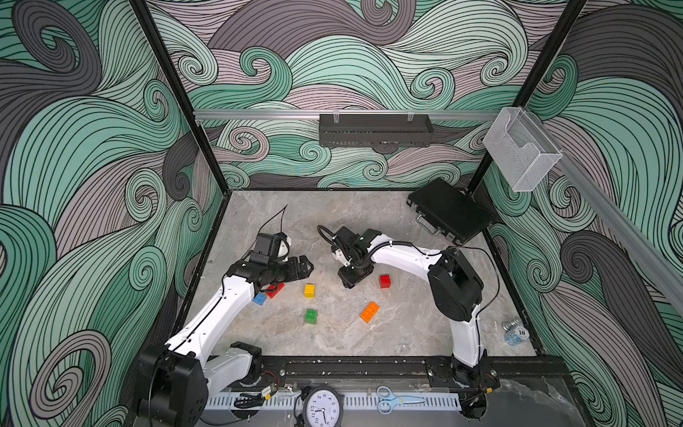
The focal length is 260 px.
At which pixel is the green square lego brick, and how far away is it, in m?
(311, 315), 0.822 m
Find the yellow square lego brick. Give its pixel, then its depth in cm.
(310, 290), 88.0 cm
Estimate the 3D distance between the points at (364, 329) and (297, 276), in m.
0.301
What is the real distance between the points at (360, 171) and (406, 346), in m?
0.741
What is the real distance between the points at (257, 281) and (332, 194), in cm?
70.3
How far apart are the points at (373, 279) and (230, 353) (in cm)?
51.8
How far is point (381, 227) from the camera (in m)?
1.111
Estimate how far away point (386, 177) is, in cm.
124.0
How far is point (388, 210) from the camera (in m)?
1.160
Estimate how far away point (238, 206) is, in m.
1.180
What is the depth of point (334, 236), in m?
0.751
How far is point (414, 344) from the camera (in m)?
0.805
